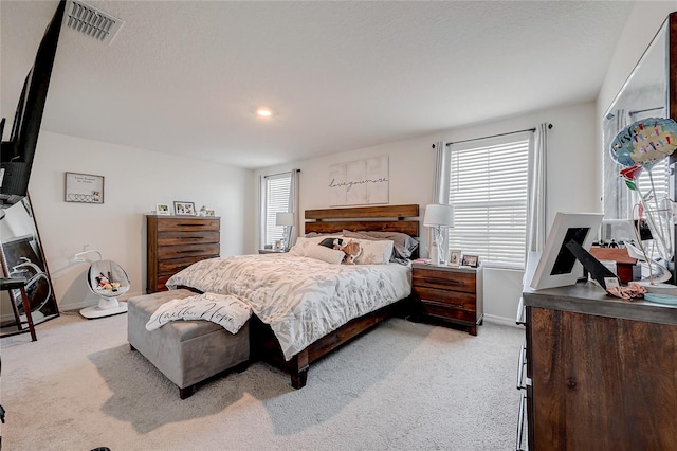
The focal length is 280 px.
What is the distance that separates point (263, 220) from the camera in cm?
610

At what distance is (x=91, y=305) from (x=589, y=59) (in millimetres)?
6180

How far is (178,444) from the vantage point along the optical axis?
150 cm

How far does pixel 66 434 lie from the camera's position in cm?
157

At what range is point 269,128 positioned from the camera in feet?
11.9

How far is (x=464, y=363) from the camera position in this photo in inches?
94.2

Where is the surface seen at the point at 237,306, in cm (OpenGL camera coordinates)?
(-79, -63, -221)

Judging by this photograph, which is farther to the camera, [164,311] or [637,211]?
[164,311]

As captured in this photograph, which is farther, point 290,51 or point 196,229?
point 196,229

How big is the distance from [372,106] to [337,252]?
1.68 meters

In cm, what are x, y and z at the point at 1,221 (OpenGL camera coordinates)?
(-376, 4, -317)

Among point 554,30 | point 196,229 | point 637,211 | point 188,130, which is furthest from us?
point 196,229

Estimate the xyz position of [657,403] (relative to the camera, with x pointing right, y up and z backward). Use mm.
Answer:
(850, -475, -757)

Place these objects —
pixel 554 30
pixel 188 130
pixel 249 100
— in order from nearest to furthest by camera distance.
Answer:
pixel 554 30, pixel 249 100, pixel 188 130

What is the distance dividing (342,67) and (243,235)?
463 cm

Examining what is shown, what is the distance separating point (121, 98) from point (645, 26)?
3.93 metres

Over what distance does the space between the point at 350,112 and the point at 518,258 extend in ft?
8.31

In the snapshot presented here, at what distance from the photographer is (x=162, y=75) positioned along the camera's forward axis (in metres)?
2.35

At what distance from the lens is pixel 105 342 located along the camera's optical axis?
278 centimetres

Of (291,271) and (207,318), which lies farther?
(291,271)

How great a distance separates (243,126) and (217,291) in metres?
2.06

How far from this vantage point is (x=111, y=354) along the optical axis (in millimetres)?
2521

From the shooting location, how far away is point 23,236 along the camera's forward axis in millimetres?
3389
